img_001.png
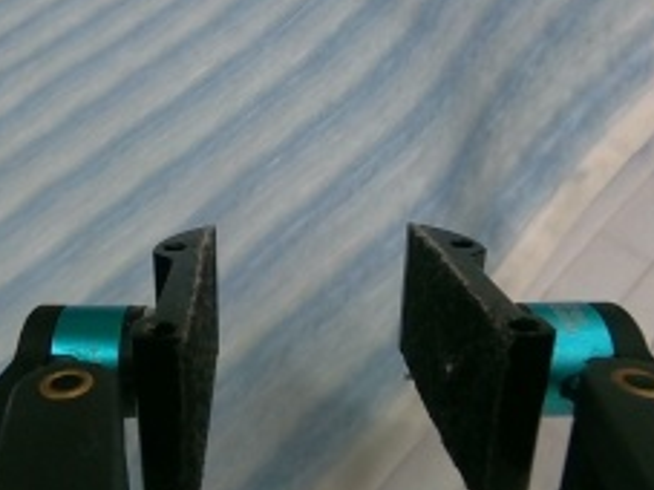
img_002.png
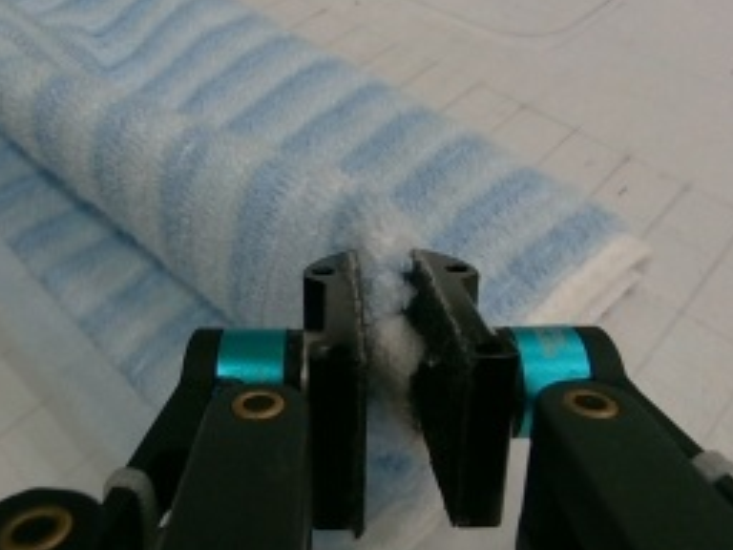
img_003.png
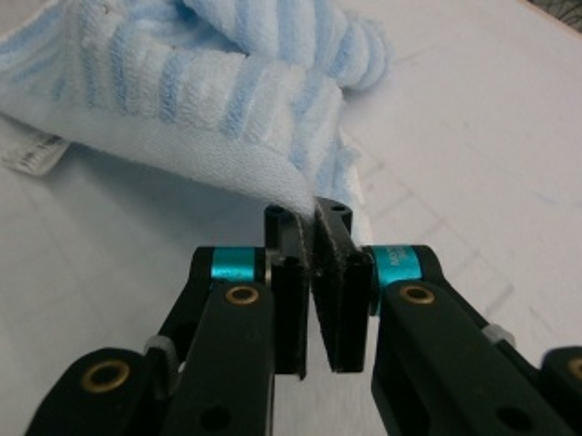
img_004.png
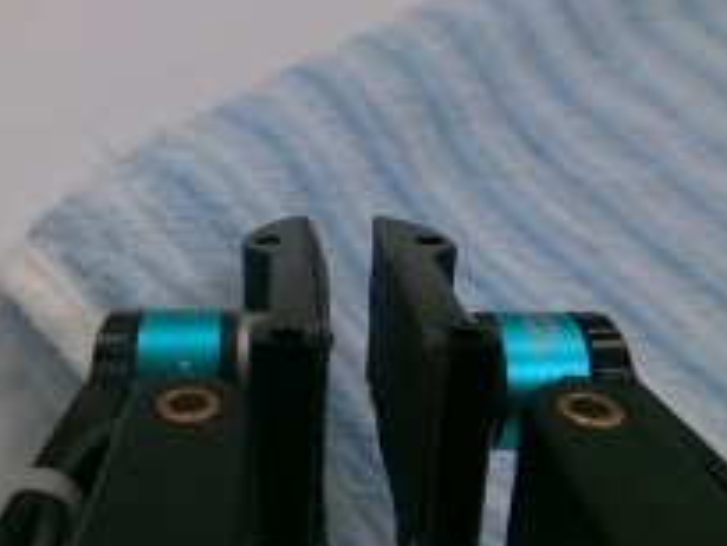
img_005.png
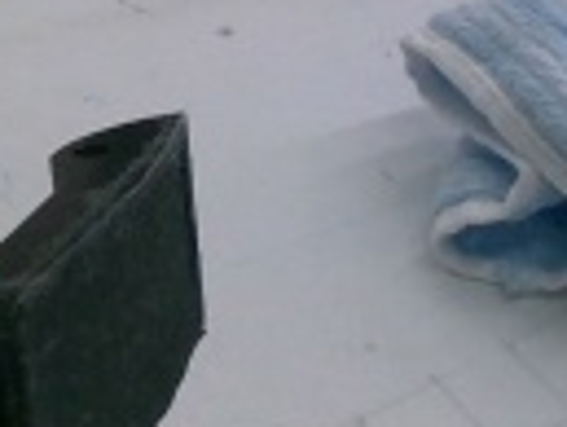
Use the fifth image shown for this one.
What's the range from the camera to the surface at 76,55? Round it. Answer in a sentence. The depth at the surface at 76,55 is 0.33 m.
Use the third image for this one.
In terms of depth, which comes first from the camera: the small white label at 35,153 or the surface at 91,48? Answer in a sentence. Measured from the camera, the closer of the small white label at 35,153 and the surface at 91,48 is the surface at 91,48.
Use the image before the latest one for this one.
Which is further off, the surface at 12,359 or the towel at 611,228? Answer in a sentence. Depth comparison of the surface at 12,359 and the towel at 611,228: the farther is the towel at 611,228.
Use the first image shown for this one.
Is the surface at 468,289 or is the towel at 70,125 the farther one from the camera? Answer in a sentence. Comparing how far the surface at 468,289 and the towel at 70,125 are from the camera, the farther is the towel at 70,125.
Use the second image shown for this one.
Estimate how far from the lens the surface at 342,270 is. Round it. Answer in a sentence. Along the camera's viewing axis, the surface at 342,270 is 0.10 m out.
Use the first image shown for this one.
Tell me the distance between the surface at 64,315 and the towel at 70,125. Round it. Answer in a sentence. The 3D distance between the surface at 64,315 and the towel at 70,125 comes to 0.12 m.
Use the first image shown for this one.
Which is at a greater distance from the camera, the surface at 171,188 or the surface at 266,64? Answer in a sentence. Seen from the camera, of the surface at 171,188 and the surface at 266,64 the further one is the surface at 266,64.
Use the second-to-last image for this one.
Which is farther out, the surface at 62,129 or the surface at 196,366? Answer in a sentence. Of the surface at 62,129 and the surface at 196,366, the one farther from the camera is the surface at 62,129.
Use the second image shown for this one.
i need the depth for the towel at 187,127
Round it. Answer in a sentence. The image puts the towel at 187,127 at a depth of 0.15 m.
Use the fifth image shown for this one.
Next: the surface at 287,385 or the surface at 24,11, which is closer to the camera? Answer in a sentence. Between the surface at 287,385 and the surface at 24,11, the one that comes first in depth is the surface at 287,385.
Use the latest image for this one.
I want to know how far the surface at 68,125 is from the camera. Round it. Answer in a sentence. Along the camera's viewing axis, the surface at 68,125 is 0.29 m out.
